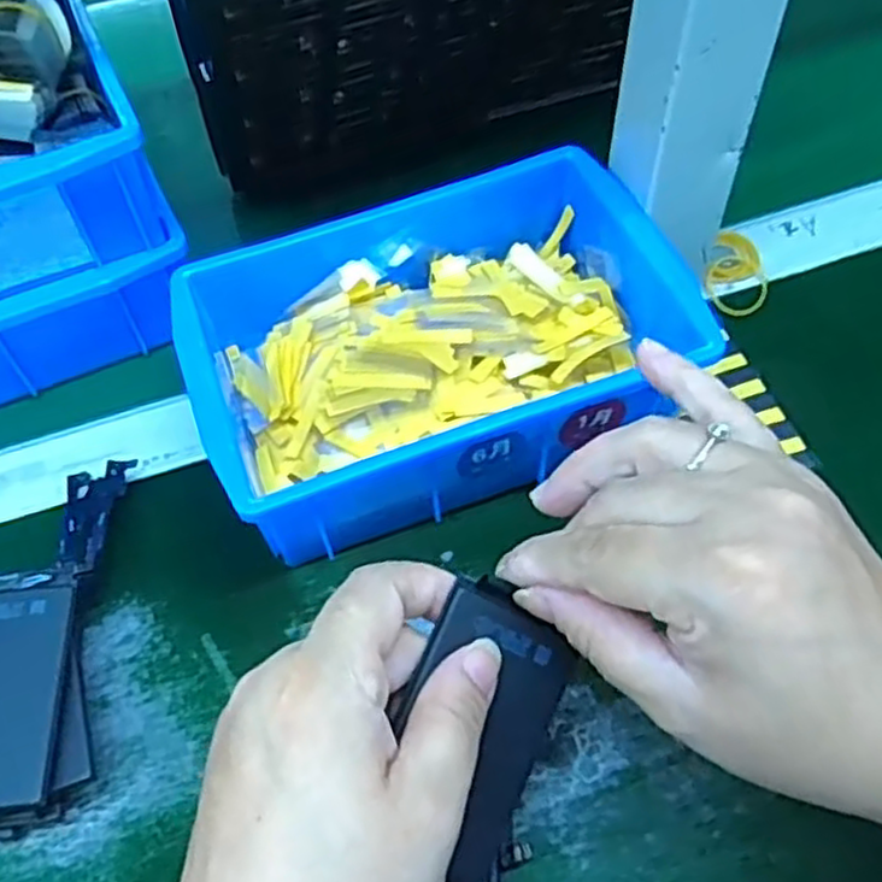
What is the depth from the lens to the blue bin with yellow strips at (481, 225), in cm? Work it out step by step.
Opposite edges: (202, 448), (701, 280)
Actual span across the line of sight ≈ 23.4 cm
Span in the image = √((701 − 202)² + (448 − 280)²) = 527 px
Focal length ≈ 850 px
Distance = focal length × actual span ÷ span in the image = 850 × 23.4 ÷ 527 = 37.7 cm
